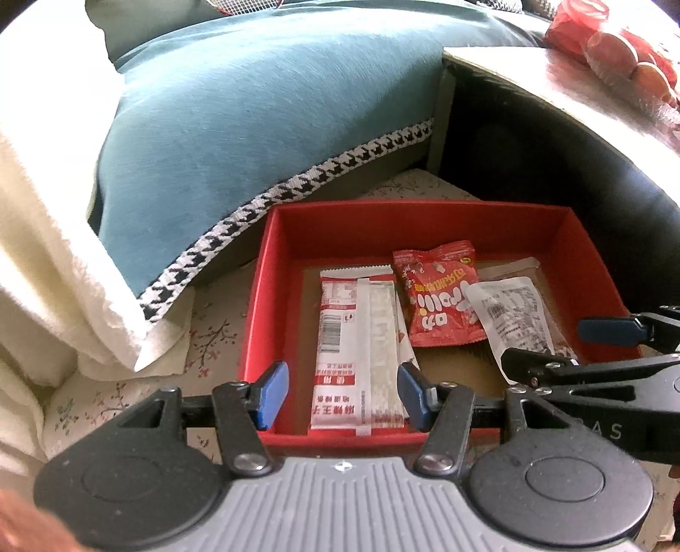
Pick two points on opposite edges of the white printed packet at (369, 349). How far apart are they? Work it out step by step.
Physical size: about 6.7 cm
Edge pixels: (317, 346), (413, 353)
Apparent size = sqrt((413 - 317)^2 + (353 - 346)^2) = 96 px
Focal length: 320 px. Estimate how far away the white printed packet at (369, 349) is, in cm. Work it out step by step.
Distance = focal length * physical size / apparent size = 320 * 6.7 / 96 = 22.3 cm
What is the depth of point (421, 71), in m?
0.255
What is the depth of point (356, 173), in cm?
29.6
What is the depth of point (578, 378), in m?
0.097
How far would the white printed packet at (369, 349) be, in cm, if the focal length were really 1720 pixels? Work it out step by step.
Distance = focal length * physical size / apparent size = 1720 * 6.7 / 96 = 120.0 cm
